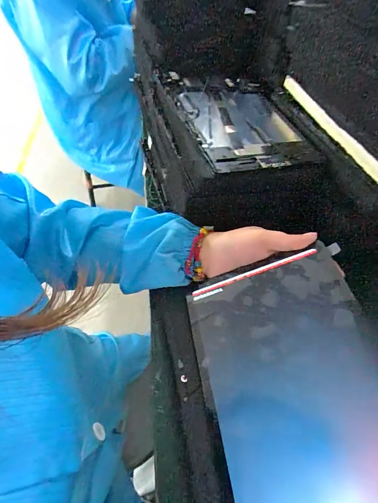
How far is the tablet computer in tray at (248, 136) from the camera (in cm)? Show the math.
Edges: (176, 95), (320, 160)
Real size ≈ 20.0 cm
Size in pixels = sqrt((320 - 176)^2 + (160 - 95)^2) = 158 px
Focal length ≈ 290 px
Depth = focal length * real size / size in pixels = 290 * 20.0 / 158 = 36.7 cm
